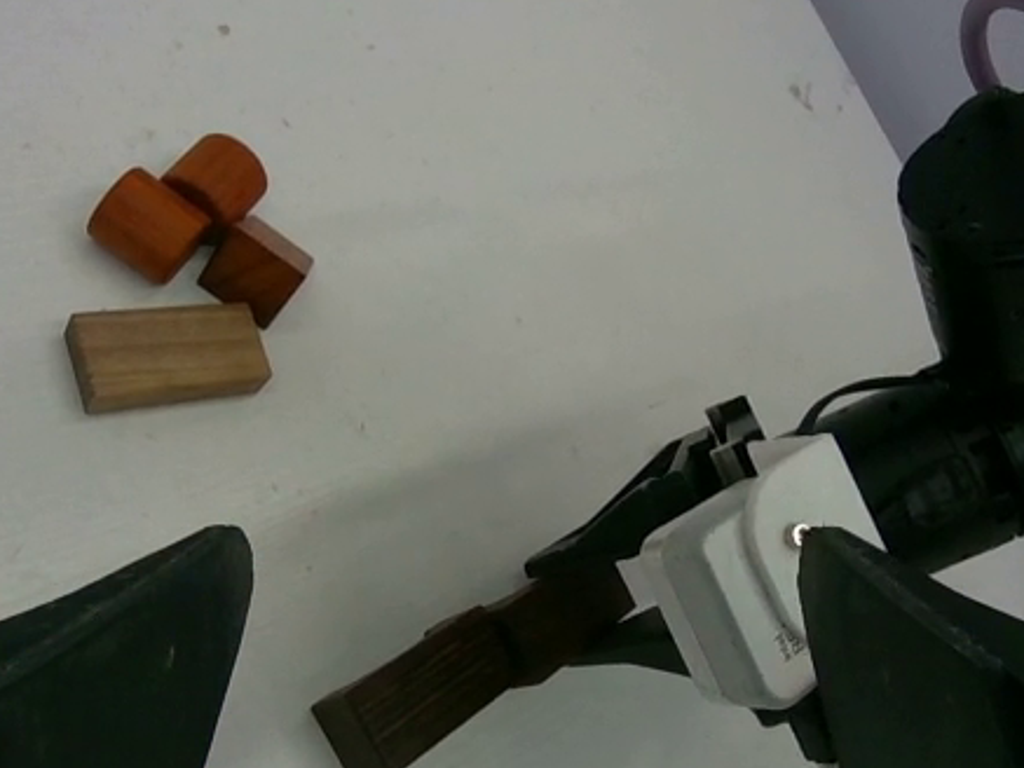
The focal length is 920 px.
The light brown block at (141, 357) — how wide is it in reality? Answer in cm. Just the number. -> 3.1
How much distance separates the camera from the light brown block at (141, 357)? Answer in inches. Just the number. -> 11.7
